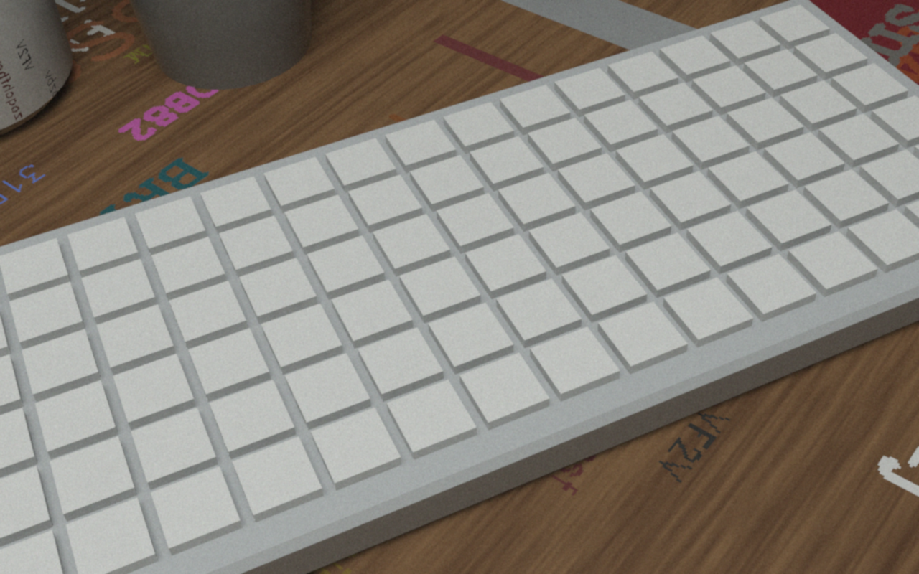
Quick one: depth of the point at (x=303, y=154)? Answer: 35 cm
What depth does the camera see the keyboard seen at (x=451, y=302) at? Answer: 30 cm
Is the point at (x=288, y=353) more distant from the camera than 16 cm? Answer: Yes
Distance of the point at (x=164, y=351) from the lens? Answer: 29 cm
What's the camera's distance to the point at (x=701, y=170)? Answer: 33 cm
